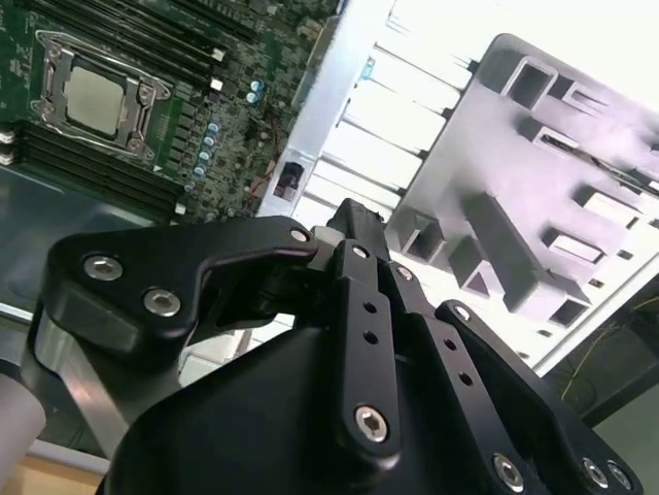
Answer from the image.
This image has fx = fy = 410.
Question: Estimate the distance from the camera to point 273,270. Use cm.
Answer: Maybe 11.0 centimeters.

Question: distance between point 191,119 and point 42,128? Use cm.
Answer: That's roughly 12.9 centimeters.

Question: How far does point 435,355 lie from the point of view of this shot? Use cm.
Answer: The depth is 9.0 centimeters.

Question: Is point 524,81 less than 20 centimeters from the camera? Reply YES or NO.
Answer: NO

Question: For my depth test, please say which of point 42,128 and point 446,278 is the farther object.
Answer: Point 446,278 sits farther back.

Question: So how far away from us is point 656,217 in this picture? Use cm.
Answer: Estimated at 38.7 centimeters.

Question: what depth is point 191,119 at
Use cm.
Answer: Around 32.7 centimeters.

Question: What is the direct line distance between point 273,270 and point 524,81? Use cm.
Answer: It comes to 28.2 centimeters.

